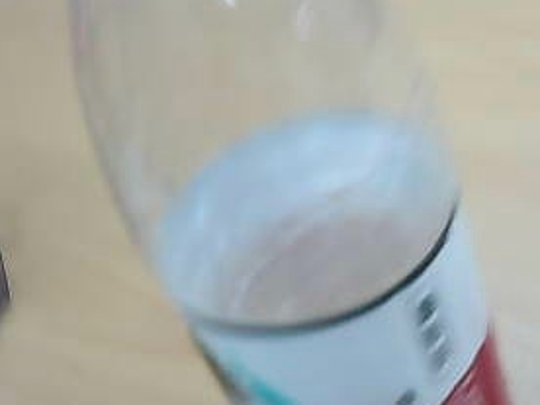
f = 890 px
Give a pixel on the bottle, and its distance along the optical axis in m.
(x=312, y=243), 0.156 meters
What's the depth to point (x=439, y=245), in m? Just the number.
0.166
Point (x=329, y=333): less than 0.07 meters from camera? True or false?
false
